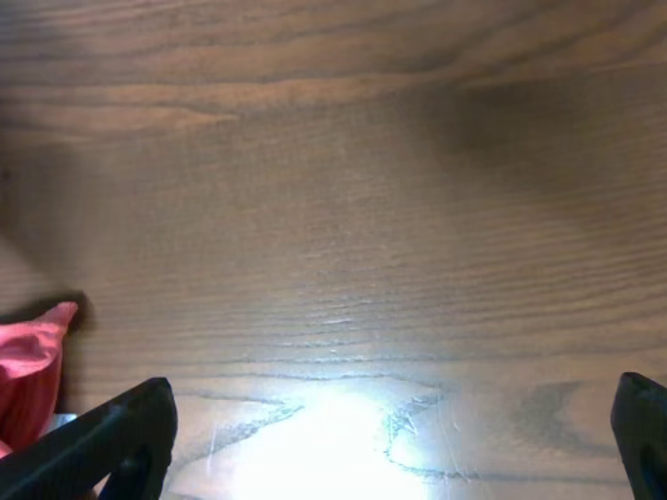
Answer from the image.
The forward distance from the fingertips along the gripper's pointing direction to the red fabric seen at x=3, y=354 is 14.0 cm.
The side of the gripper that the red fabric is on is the left.
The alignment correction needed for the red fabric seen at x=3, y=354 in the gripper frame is 23.0 cm left and 9.6 cm down.
